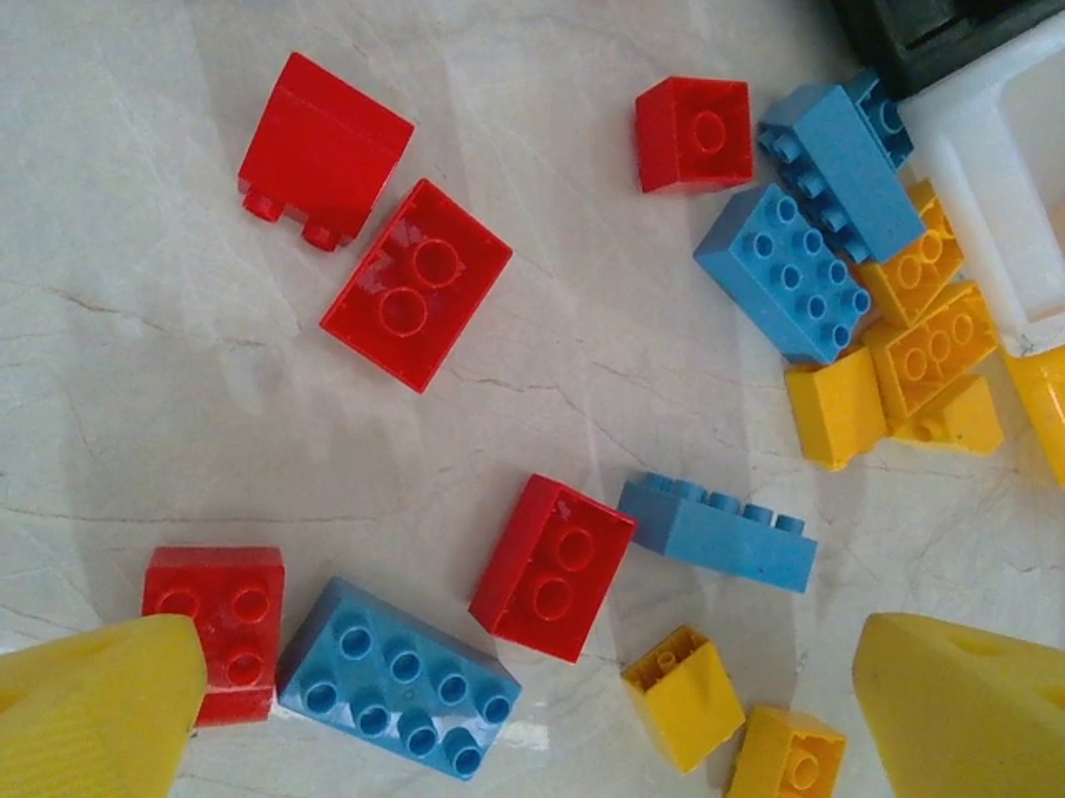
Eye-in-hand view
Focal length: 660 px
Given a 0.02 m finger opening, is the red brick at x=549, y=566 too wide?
Yes.
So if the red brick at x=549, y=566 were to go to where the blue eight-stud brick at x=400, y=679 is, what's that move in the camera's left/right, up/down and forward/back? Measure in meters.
left: 0.041, then down: 0.025, then back: 0.022
